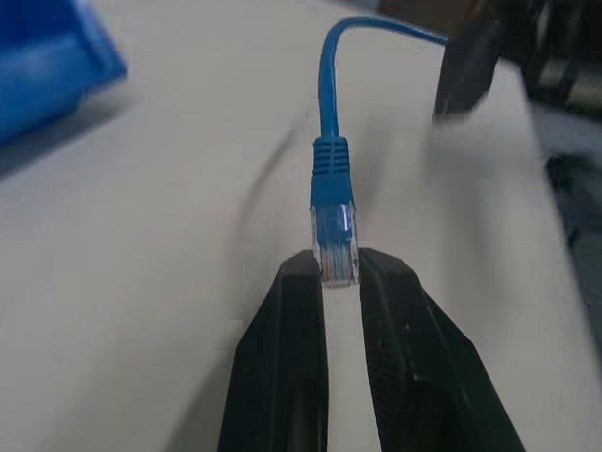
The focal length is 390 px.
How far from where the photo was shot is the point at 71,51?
0.600 feet

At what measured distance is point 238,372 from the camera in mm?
62

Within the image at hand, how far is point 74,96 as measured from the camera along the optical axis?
18.2 cm

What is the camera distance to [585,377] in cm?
16.7

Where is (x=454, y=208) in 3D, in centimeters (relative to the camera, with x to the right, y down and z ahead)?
(9.3, -1.0, 23.5)

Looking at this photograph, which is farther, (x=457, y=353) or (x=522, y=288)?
(x=522, y=288)

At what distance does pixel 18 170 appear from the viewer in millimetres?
174

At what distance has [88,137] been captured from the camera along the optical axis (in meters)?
0.202

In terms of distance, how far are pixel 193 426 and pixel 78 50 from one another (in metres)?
0.177

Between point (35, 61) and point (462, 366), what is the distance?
0.660 feet

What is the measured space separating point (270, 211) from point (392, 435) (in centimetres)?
13.7

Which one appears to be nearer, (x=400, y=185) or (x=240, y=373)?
(x=240, y=373)

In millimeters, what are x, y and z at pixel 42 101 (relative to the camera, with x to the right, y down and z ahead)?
(-112, -54, 169)

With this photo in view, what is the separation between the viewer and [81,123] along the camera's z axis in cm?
20.8

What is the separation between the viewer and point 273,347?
2.55 inches

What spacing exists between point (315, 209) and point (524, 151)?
0.299m

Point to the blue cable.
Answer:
(334,243)

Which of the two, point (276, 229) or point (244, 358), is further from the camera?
point (276, 229)
